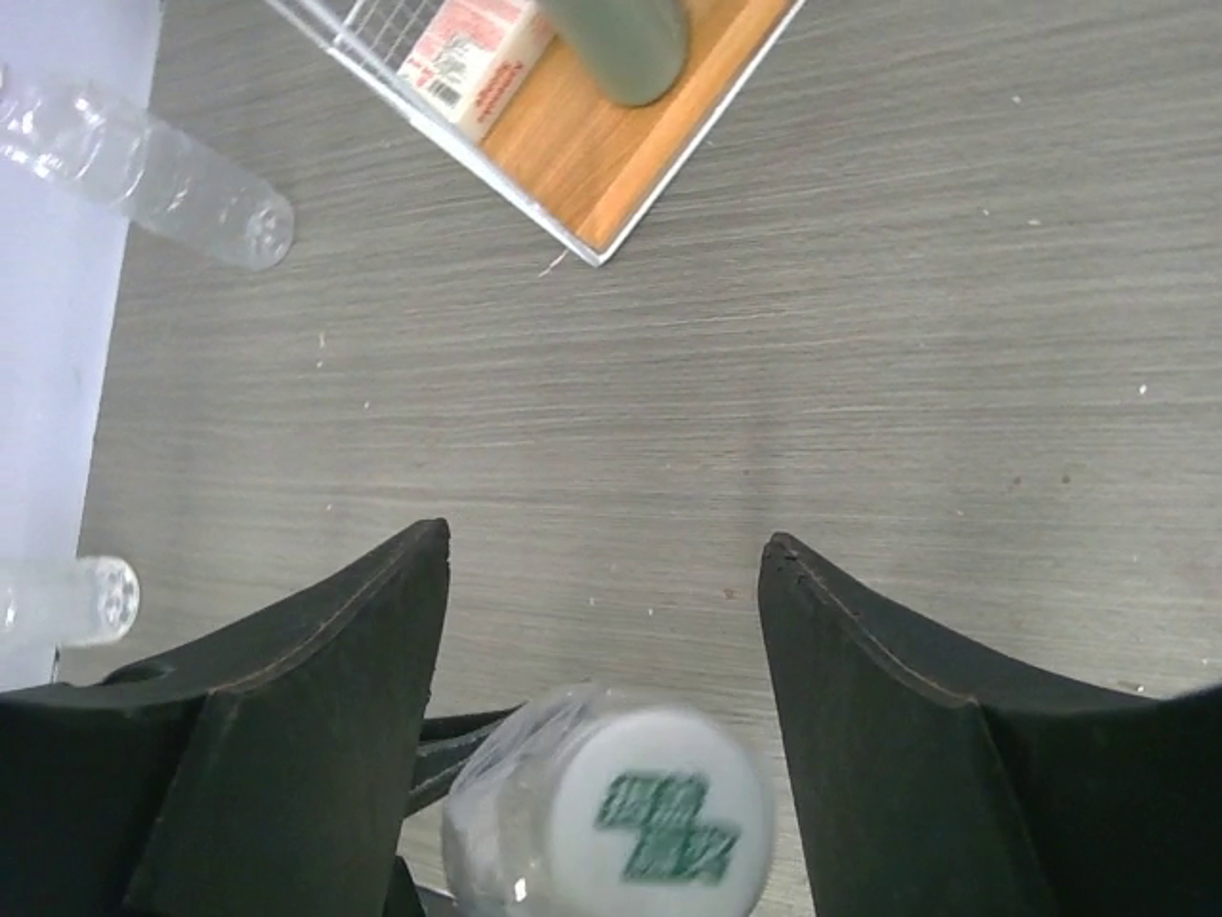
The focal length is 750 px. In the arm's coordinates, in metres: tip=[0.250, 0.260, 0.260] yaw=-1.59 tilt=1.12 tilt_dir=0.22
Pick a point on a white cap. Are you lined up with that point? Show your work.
White cap: pixel (663, 810)
Where the gripper would land, going straight down: (826, 583)
Offset right in the image ≈ 0.028 m (measured parallel to the ground, though from here the point appears left of the landing spot)
Offset up in the image ≈ -0.038 m
Image right, in the arm's axes = (cos(yaw), sin(yaw)) = (cos(-1.59), sin(-1.59)) = (-0.019, -1.000)
Image up, in the arm's axes = (-sin(yaw), cos(yaw)) = (1.000, -0.019)
Move = offset right × image right + offset up × image up = 0.028 × (-0.019, -1.000) + (-0.038) × (1.000, -0.019) = (-0.039, -0.027) m
Goal = tip + move = (0.250, 0.260) + (-0.039, -0.027) = (0.211, 0.233) m
Length of the move = √((-0.039)² + (-0.027)²) = 0.047 m
Lined up (within 0.02 m)? 0.047 ≥ 0.02, so no
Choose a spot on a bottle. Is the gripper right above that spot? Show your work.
Bottle: pixel (79, 134)
Where the gripper would land, going straight down: (826, 583)
Offset right in the image ≈ -0.362 m
Offset up in the image ≈ 0.239 m
Image right, in the arm's axes = (cos(yaw), sin(yaw)) = (cos(-1.59), sin(-1.59)) = (-0.019, -1.000)
Image up, in the arm's axes = (-sin(yaw), cos(yaw)) = (1.000, -0.019)
Move = offset right × image right + offset up × image up = -0.362 × (-0.019, -1.000) + 0.239 × (1.000, -0.019) = (0.246, 0.357) m
Goal = tip + move = (0.250, 0.260) + (0.246, 0.357) = (0.496, 0.617) m
Length of the move = √(0.246² + 0.357²) = 0.434 m
Lined up (within 0.02 m)? 0.434 ≥ 0.02, so no
